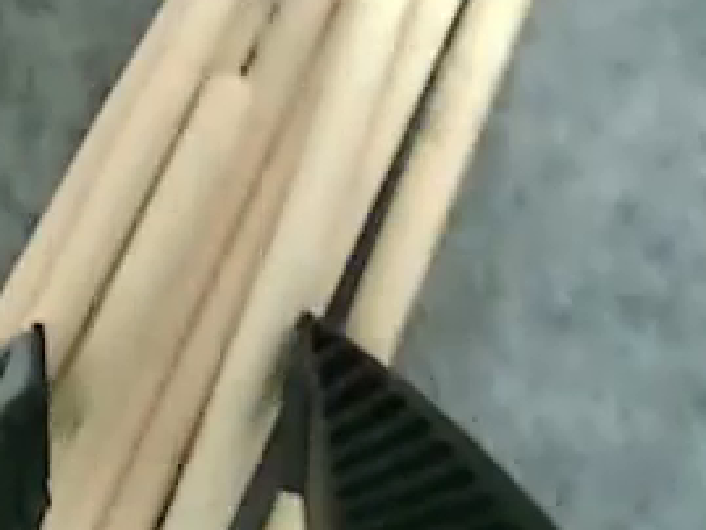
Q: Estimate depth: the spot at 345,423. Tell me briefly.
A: Relative to the camera, the spot at 345,423 sits at a depth of 4.5 inches.
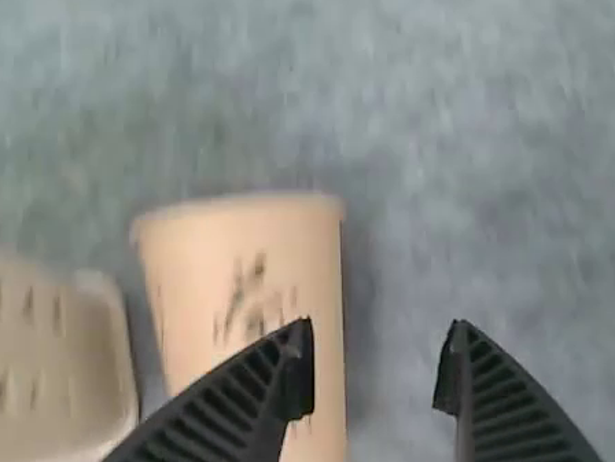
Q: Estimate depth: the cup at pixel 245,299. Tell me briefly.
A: Relative to the camera, the cup at pixel 245,299 sits at a depth of 7.4 inches.
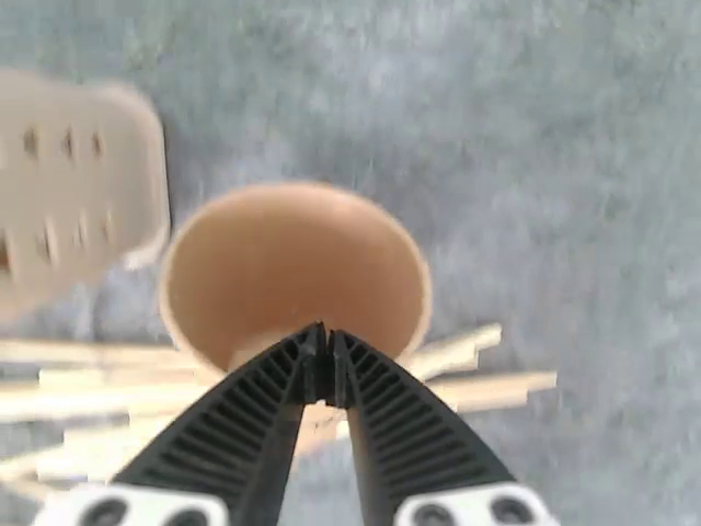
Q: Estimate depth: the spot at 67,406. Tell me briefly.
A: Relative to the camera, the spot at 67,406 sits at a depth of 9.1 inches.
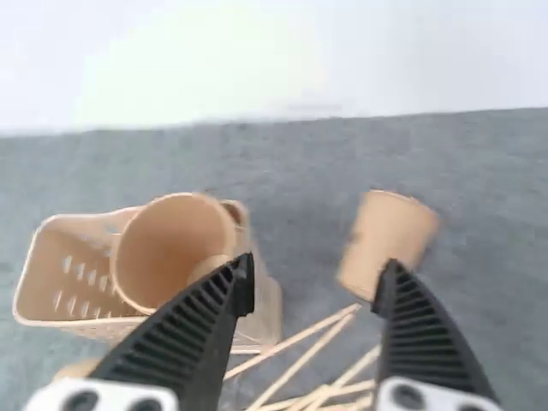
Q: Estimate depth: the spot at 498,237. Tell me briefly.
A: Relative to the camera, the spot at 498,237 sits at a depth of 14.2 inches.
